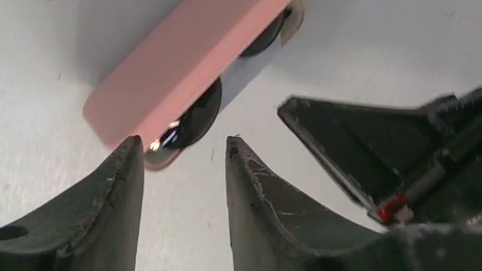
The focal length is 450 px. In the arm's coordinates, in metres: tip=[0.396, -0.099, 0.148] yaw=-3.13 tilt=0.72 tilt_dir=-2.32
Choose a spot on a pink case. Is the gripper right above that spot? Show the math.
Pink case: pixel (157, 83)
Spot straight below the gripper: (64, 46)
Offset right in the picture ≈ 0.027 m
Offset up in the picture ≈ -0.007 m
Picture right, in the arm's axes = (cos(yaw), sin(yaw)) = (cos(-3.13), sin(-3.13)) = (-1.000, -0.012)
Picture up, in the arm's axes = (-sin(yaw), cos(yaw)) = (0.012, -1.000)
Move = offset right * picture right + offset up * picture up = 0.027 * (-1.000, -0.012) + (-0.007) * (0.012, -1.000) = (-0.027, 0.007) m
Target = tip + move = (0.396, -0.099) + (-0.027, 0.007) = (0.369, -0.092) m
Length of the move = sqrt((-0.027)^2 + 0.007^2) = 0.028 m
Lined up (within 0.02 m)? 0.028 >= 0.02, so no
